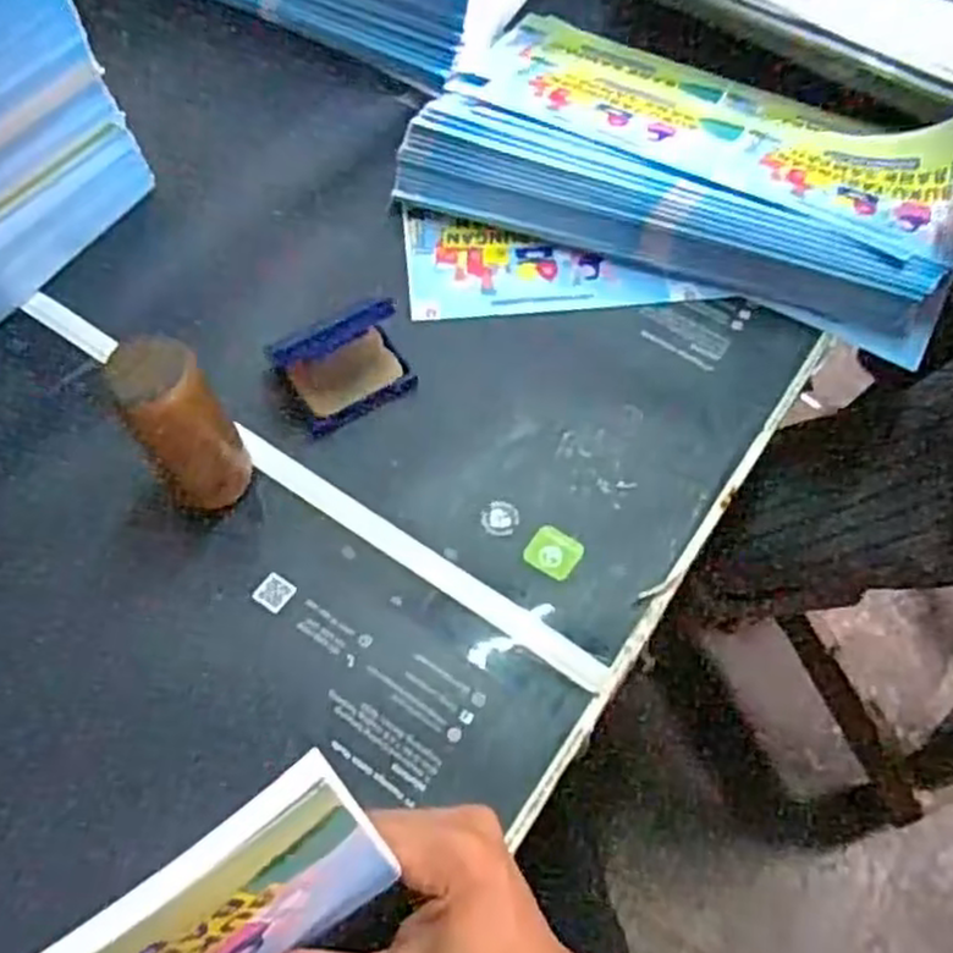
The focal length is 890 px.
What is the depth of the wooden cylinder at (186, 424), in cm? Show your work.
Edges: (131, 338), (225, 510)
Real size ≈ 8.7 cm
Size in pixels = sqrt((225 - 131)^2 + (510 - 338)^2) = 196 px
Depth = focal length * real size / size in pixels = 890 * 8.7 / 196 = 39.5 cm
